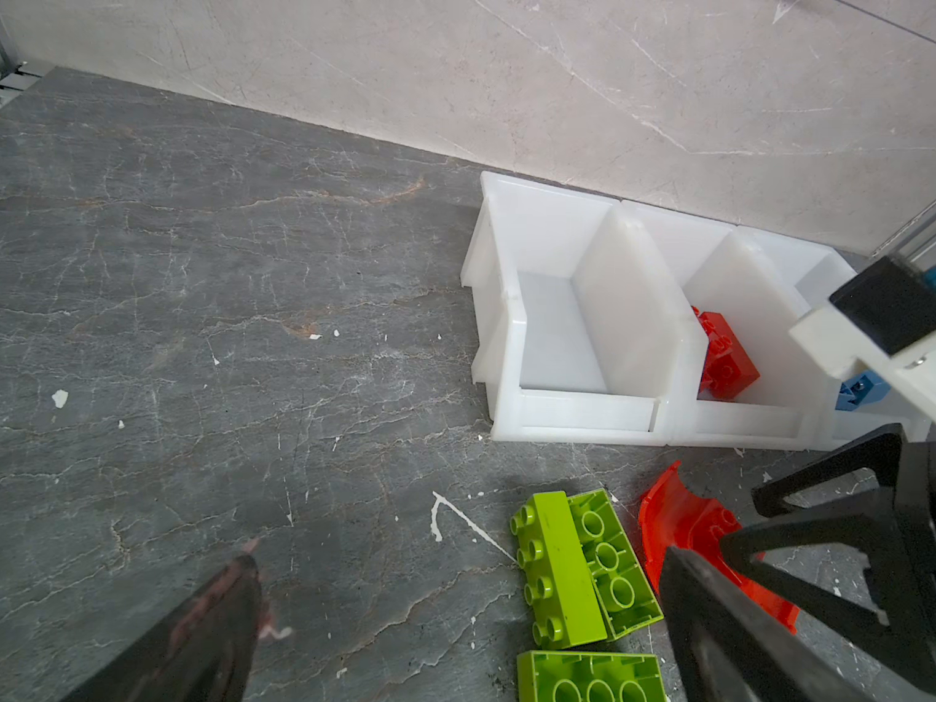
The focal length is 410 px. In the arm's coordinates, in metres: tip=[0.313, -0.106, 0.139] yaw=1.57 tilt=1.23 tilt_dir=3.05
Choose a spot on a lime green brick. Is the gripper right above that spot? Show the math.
Lime green brick: at (625, 595)
Spot straight below the gripper: (394, 674)
Offset right in the image ≈ 0.112 m
Offset up in the image ≈ 0.031 m
Image right, in the arm's axes = (cos(yaw), sin(yaw)) = (cos(1.57), sin(1.57)) = (0.001, 1.000)
Image up, in the arm's axes = (-sin(yaw), cos(yaw)) = (-1.000, 0.001)
Move = offset right × image right + offset up × image up = 0.112 × (0.001, 1.000) + 0.031 × (-1.000, 0.001) = (-0.031, 0.112) m
Target = tip + move = (0.313, -0.106) + (-0.031, 0.112) = (0.282, 0.006) m
Distance to move = √((-0.031)² + 0.112²) = 0.116 m
Lined up (within 0.02 m)? 0.116 ≥ 0.02, so no
